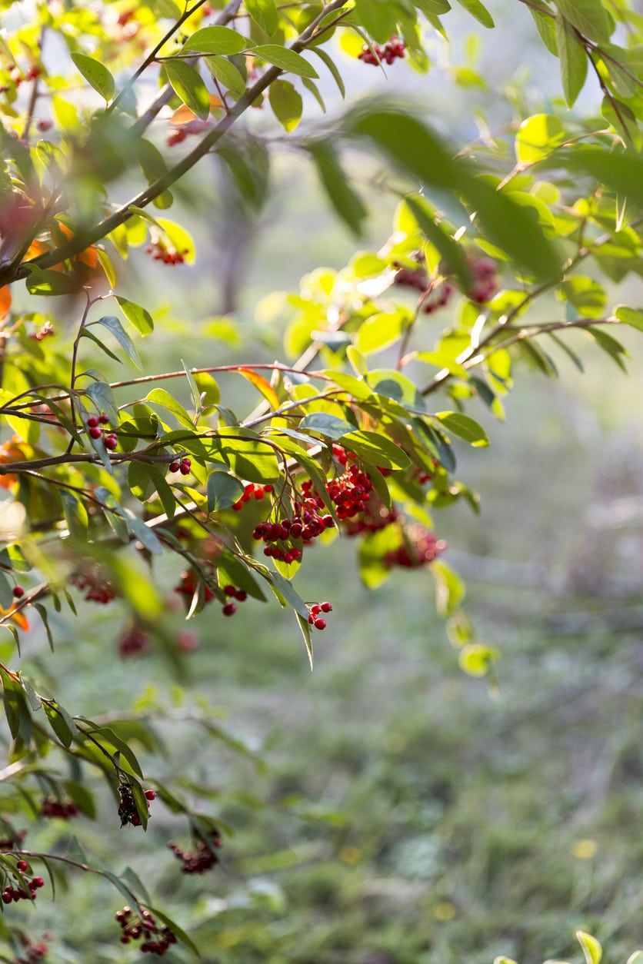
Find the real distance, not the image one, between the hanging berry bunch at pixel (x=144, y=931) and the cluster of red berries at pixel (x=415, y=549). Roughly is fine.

353 millimeters

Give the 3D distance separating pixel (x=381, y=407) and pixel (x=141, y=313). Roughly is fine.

148 millimeters

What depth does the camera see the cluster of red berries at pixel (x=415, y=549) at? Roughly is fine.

1060 millimeters

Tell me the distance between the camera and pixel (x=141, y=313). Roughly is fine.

795 millimeters

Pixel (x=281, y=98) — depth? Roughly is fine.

824 millimeters

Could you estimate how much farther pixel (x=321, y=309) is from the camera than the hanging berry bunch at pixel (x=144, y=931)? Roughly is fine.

223 millimeters

